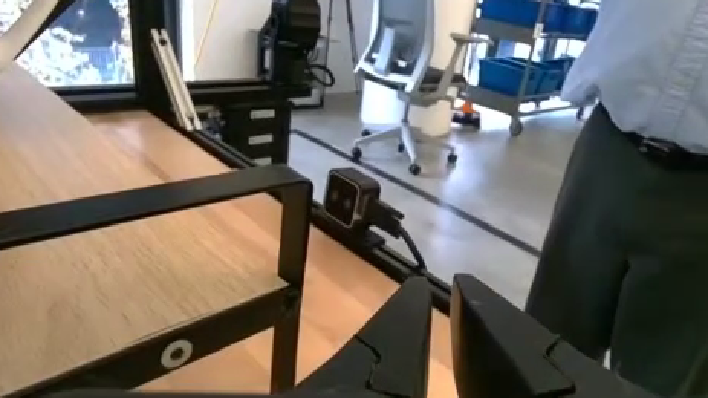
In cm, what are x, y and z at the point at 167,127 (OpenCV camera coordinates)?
(-25.8, -9.9, 71.2)

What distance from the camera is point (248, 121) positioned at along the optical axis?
2.802 ft

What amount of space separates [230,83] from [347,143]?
2427 millimetres

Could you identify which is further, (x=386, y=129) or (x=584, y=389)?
(x=386, y=129)

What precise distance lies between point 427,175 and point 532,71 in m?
1.16

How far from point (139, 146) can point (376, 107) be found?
2.71m

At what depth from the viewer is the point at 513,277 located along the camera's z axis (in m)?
1.91

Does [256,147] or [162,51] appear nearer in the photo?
[162,51]

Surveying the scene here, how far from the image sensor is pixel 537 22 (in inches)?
125.01

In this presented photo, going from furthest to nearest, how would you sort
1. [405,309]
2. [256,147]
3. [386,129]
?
[386,129] > [256,147] > [405,309]

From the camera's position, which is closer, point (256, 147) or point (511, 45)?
point (256, 147)

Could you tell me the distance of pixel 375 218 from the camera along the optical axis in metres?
0.45

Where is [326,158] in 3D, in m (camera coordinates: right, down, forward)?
(-0.155, -0.237, 2.943)

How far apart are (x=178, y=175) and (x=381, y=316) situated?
0.53 metres

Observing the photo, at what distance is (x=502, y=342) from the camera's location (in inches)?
2.86

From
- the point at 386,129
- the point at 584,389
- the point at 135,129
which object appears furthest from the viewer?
the point at 386,129

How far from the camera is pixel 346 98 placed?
3962mm

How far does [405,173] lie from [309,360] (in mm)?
2553

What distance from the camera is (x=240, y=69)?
334.7 centimetres

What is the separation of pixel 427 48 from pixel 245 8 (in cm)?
131.4

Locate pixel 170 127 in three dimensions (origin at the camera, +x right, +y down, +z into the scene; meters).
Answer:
(-0.256, -0.100, 0.721)

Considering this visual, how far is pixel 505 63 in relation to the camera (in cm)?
321.3

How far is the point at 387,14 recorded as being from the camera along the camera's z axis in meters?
2.71
